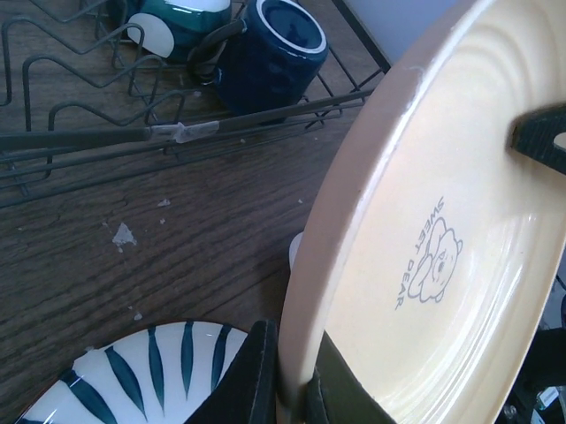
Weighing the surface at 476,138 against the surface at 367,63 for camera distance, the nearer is the surface at 476,138.
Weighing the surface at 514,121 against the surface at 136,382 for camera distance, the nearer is the surface at 514,121.
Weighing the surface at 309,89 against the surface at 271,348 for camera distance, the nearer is the surface at 271,348.
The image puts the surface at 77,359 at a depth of 187 millimetres.
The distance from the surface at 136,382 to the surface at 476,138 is 221 millimetres.
